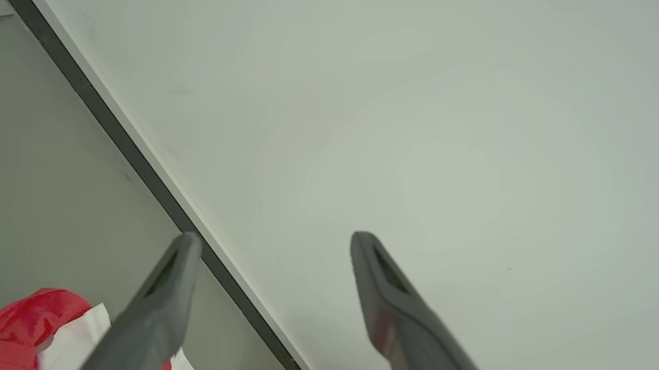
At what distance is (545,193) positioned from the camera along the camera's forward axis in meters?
0.73

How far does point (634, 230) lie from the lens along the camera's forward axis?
752mm

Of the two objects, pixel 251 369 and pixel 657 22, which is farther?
pixel 251 369

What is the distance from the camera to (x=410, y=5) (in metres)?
0.60

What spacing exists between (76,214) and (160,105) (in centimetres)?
25.1

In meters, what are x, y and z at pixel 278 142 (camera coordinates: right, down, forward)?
(-0.095, -0.080, 0.701)

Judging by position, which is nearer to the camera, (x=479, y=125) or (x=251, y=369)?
(x=479, y=125)

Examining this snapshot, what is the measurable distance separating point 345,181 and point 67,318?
51.6cm

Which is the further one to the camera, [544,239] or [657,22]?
[544,239]

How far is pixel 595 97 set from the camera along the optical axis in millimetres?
656

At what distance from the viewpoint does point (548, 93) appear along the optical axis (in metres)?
0.66

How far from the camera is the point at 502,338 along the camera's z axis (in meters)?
0.88

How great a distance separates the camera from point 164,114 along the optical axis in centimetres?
68.1

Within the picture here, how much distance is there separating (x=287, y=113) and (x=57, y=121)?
16.11 inches

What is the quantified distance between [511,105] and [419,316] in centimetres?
66.4

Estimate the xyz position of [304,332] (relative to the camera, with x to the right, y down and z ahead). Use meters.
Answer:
(-0.062, 0.372, 0.914)

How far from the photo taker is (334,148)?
704mm

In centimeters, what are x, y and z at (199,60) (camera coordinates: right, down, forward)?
(-22.5, -21.9, 63.9)

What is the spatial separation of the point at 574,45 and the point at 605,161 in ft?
0.69

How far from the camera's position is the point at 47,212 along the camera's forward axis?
0.51 metres

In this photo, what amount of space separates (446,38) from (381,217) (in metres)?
0.33
